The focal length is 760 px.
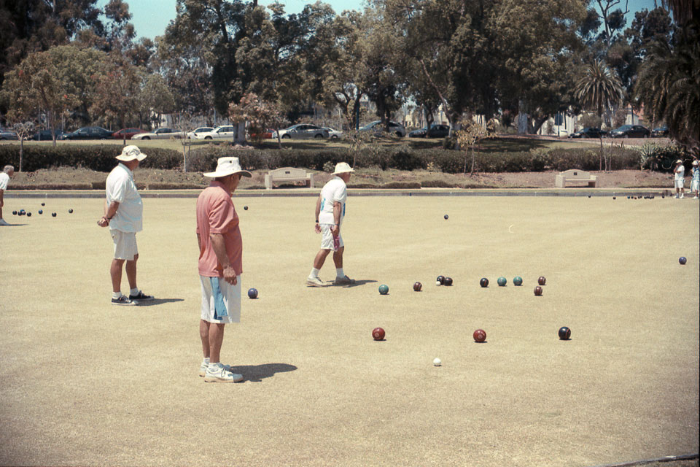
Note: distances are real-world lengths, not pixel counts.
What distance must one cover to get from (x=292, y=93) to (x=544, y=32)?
19.7m

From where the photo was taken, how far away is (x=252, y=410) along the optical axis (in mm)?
6070

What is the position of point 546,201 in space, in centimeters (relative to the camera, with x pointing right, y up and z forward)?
(827, 136, 3203)

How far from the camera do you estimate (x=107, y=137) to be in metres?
71.6

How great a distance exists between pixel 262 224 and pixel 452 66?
39041 mm

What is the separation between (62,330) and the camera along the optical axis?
8727mm

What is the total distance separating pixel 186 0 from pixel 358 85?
2007cm

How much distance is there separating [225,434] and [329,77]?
5698cm

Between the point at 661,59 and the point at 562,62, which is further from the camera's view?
the point at 562,62

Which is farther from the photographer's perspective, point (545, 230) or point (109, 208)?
point (545, 230)

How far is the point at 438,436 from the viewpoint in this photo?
17.8ft

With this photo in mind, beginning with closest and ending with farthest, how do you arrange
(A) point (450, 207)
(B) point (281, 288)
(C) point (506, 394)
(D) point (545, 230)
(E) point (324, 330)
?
(C) point (506, 394), (E) point (324, 330), (B) point (281, 288), (D) point (545, 230), (A) point (450, 207)

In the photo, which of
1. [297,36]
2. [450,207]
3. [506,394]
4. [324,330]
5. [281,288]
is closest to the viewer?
[506,394]

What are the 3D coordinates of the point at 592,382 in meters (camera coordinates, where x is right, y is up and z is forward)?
(2.14, -1.31, 6.71)

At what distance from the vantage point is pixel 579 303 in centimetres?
1038

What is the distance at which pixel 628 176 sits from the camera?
4638cm

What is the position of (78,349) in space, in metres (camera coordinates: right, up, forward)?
(-2.81, -1.20, 7.88)

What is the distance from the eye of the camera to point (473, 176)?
46.5m

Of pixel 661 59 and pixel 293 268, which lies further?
pixel 293 268

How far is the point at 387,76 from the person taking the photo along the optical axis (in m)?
69.4

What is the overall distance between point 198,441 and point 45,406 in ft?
5.10

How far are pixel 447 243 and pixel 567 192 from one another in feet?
68.3

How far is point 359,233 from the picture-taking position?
62.9ft
